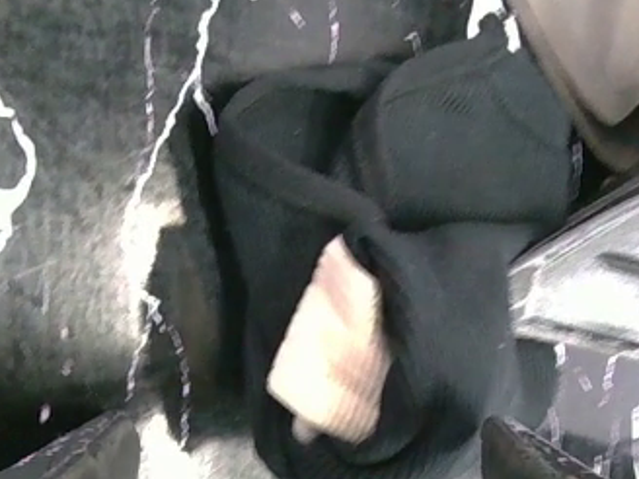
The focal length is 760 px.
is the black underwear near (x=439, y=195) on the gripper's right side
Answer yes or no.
Yes.

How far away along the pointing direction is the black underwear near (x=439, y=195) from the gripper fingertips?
Approximately 68 mm.

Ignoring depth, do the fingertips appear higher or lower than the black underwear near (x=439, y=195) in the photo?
Lower.

